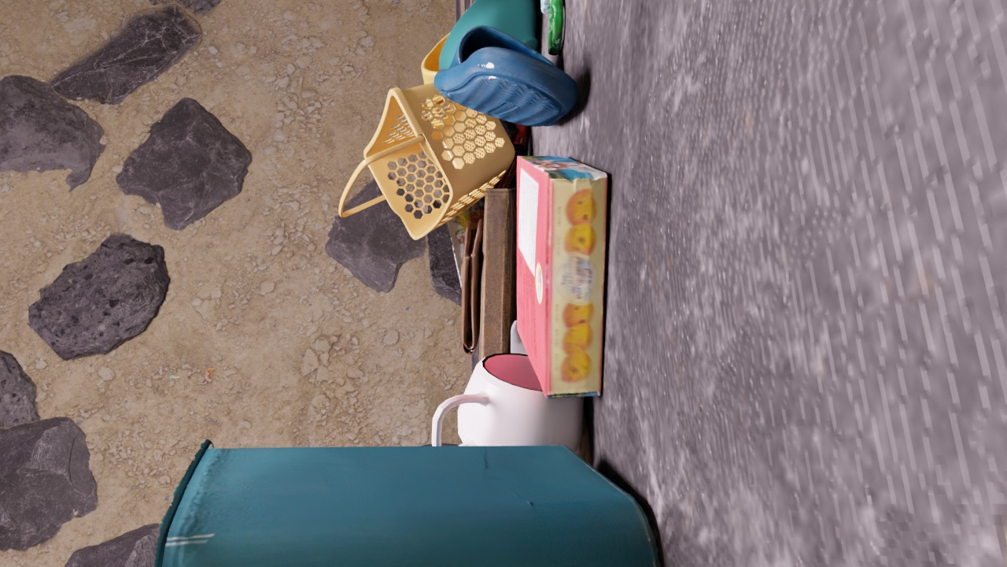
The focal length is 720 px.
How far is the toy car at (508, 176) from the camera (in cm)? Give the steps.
Edge pixels: (505, 121), (476, 204)
Physical size ~ 10.5 cm
Apparent size = sqrt((505 - 476)**2 + (204 - 121)**2) = 88 px
Depth = focal length * physical size / apparent size = 720 * 10.5 / 88 = 85.9 cm
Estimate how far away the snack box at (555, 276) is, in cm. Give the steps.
Edge pixels: (561, 157), (561, 397)
Physical size ~ 16.7 cm
Apparent size = 397 - 157 = 240 px
Depth = focal length * physical size / apparent size = 720 * 16.7 / 240 = 50.1 cm
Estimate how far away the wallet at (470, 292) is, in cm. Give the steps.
Edge pixels: (476, 219), (470, 353)
Physical size ~ 14.6 cm
Apparent size = sqrt((476 - 470)**2 + (353 - 219)**2) = 134 px
Depth = focal length * physical size / apparent size = 720 * 14.6 / 134 = 78.4 cm
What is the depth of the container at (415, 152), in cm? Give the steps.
Edge pixels: (469, 108), (411, 238)
Physical size ~ 15.5 cm
Apparent size = sqrt((469 - 411)**2 + (238 - 108)**2) = 142 px
Depth = focal length * physical size / apparent size = 720 * 15.5 / 142 = 78.6 cm
